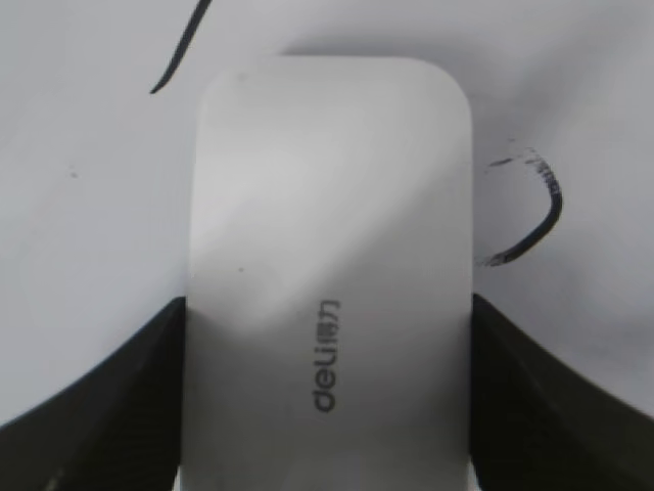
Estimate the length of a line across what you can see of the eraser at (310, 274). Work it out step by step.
True size ≈ 5.8 cm
Endpoints: (191, 272), (471, 278)
Size in the image = √((471 - 191)² + (278 - 272)²) = 280 px
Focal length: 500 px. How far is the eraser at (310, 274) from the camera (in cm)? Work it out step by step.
Distance from the camera = focal length · true size / size in the image = 500 · 5.8 / 280 = 10.4 cm
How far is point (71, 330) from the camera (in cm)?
15.5
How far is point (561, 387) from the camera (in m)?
0.081
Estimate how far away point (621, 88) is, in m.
0.152
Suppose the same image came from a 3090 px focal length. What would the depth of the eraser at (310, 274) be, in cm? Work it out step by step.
Distance from the camera = focal length · true size / size in the image = 3090 · 5.8 / 280 = 64.0 cm
